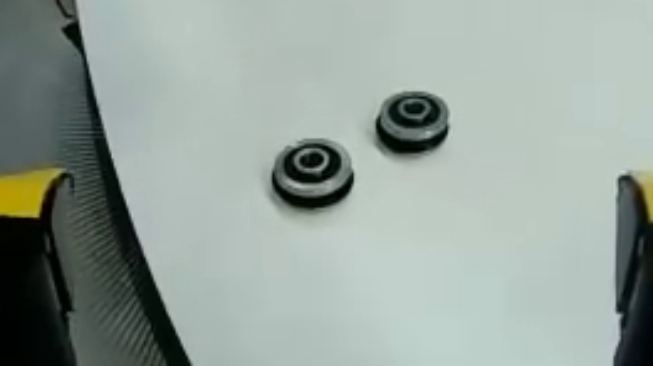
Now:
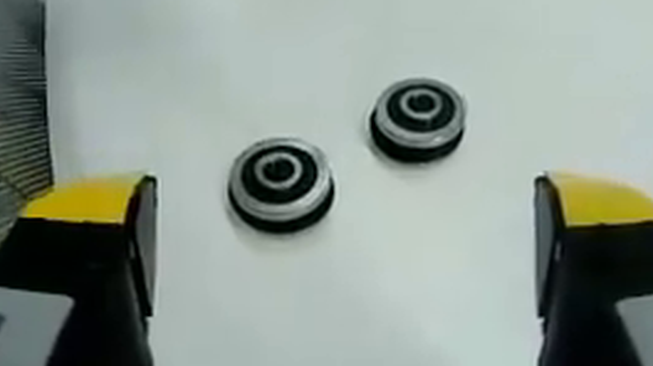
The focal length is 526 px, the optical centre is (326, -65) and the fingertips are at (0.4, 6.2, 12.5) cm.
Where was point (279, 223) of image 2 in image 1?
[313, 198]
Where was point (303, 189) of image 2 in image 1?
[330, 173]
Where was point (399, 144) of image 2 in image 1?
[399, 139]
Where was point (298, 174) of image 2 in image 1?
[326, 162]
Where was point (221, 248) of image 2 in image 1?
[268, 223]
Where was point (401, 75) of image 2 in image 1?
[398, 89]
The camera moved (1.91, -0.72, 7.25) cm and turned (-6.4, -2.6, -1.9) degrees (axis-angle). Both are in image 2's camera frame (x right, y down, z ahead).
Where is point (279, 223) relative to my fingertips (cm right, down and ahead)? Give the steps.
In image 1: (313, 198)
Lens distortion: large, but it mostly cancels out here
Without the rotation = (313, 198) rotated by (6.4, 2.6, 1.9) degrees = (330, 128)
Shift in y = 128 − 223 = -95 px
Pixels from centre = 128 − (-65) = 193 px
Depth = (focal length × move down − pixels from centre × move ahead) ÷ shift = (526 × (-0.72) − 193 × 7.25) ÷ (-95) = (-378.72 − 1399.25) ÷ (-95) = -1777.97 ÷ (-95) = 18.7 cm
Right of the camera ≈ -1.9 cm
Down from the camera ≈ 11.5 cm
From the fingertips = (right, down, depth) − fingertips = (-1.9, 11.5, 18.7) − (0.4, 6.2, 12.5) = (-2.3, 5.3, 6.2) cm
Between the fingers? no
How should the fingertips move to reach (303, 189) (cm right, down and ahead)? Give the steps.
In image 1: (330, 173)
Lens distortion: large, but it mostly cancels out here
Without the rotation = (330, 173) rotated by (6.4, 2.6, 1.9) degrees = (347, 106)
Shift in y = 106 − 189 = -83 px
Pixels from centre = 106 − (-65) = 171 px
Depth = (focal length × move down − pixels from centre × move ahead) ÷ shift = (526 × (-0.72) − 171 × 7.25) ÷ (-83) = (-378.72 − 1239.75) ÷ (-83) = -1618.47 ÷ (-83) = 19.5 cm
Right of the camera ≈ -0.9 cm
Down from the camera ≈ 10.3 cm
From the fingertips = (right, down, depth) − fingertips = (-0.9, 10.3, 19.5) − (0.4, 6.2, 12.5) = (-1.3, 4.1, 7.0) cm
Between the fingers? no
